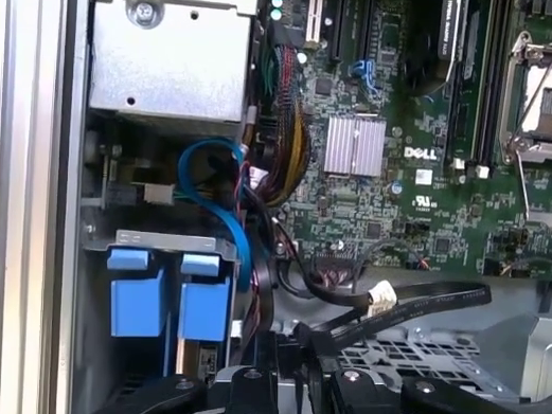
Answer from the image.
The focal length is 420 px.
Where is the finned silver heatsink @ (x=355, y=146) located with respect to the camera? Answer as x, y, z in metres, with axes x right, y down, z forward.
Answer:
0.071, -0.055, 0.315
